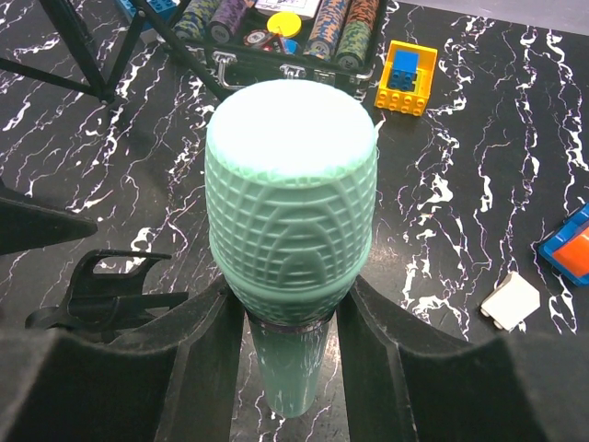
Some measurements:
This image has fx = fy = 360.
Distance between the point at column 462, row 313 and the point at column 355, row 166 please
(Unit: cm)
34.5 cm
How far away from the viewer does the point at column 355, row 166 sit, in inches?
2.8 in
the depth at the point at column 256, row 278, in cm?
8.6 cm
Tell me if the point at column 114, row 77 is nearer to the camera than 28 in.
Yep
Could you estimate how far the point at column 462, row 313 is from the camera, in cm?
36.0 cm
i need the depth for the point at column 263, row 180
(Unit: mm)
67 mm
